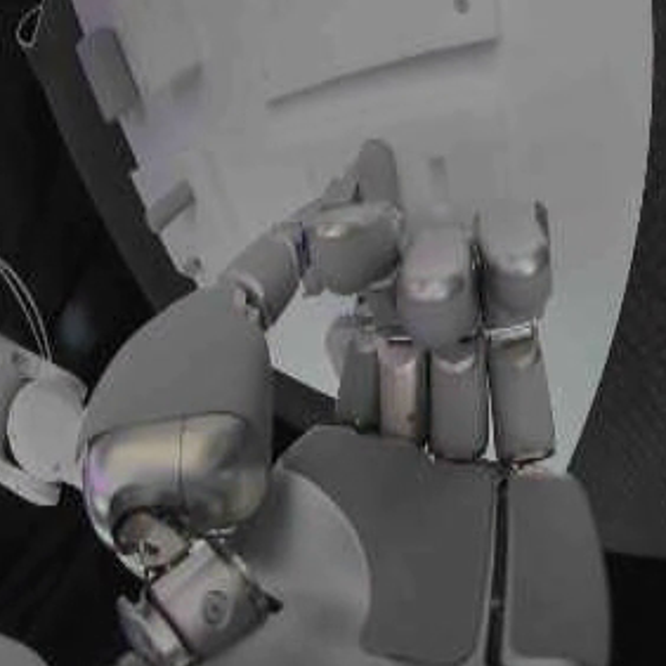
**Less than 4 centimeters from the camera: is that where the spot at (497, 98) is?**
No

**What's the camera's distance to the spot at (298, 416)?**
41.2 centimeters

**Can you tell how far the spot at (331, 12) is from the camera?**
9.1 centimeters

